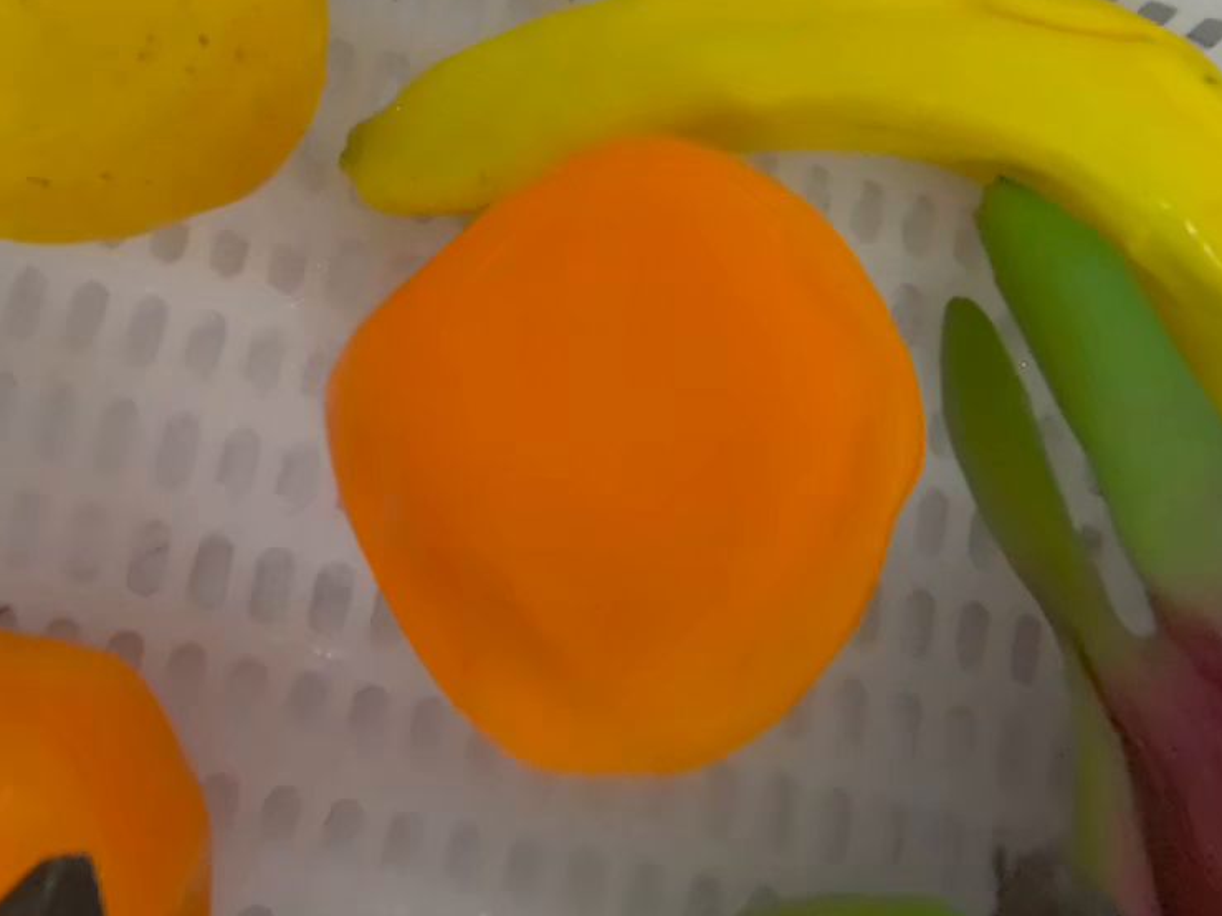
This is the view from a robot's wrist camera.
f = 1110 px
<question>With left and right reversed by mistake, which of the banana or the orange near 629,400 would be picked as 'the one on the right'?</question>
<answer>the orange</answer>
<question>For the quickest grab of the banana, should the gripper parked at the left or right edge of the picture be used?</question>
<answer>right</answer>
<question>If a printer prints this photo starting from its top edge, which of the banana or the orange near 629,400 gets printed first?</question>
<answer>the banana</answer>
